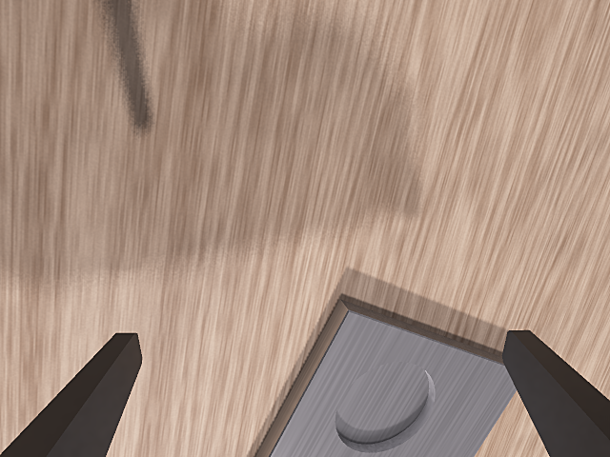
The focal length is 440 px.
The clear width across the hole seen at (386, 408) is 4.5 cm.
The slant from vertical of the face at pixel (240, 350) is 90 degrees.
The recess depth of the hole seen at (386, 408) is 0.5 cm.
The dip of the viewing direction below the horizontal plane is 65 degrees.
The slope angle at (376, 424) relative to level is 0 degrees.
